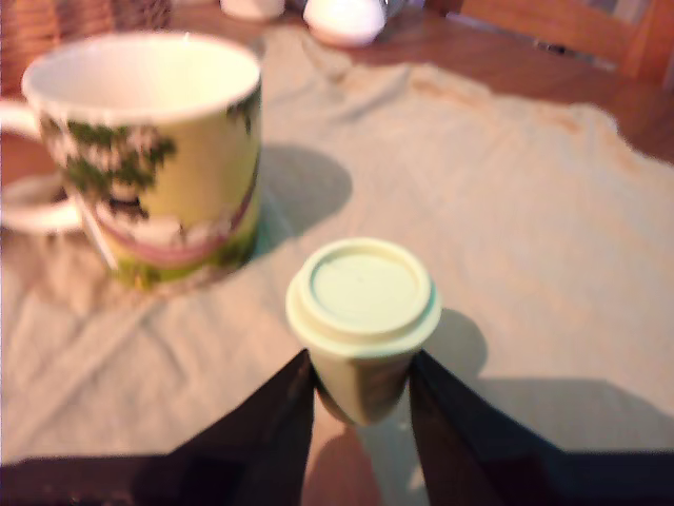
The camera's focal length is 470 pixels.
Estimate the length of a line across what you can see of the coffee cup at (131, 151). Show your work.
True size ~ 10.5 cm
Edges: (131, 33), (131, 284)
Size in pixels = 284 - 33 = 251 px
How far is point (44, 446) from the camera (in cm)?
14.4
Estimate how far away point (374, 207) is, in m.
0.256
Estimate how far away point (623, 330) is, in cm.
20.3
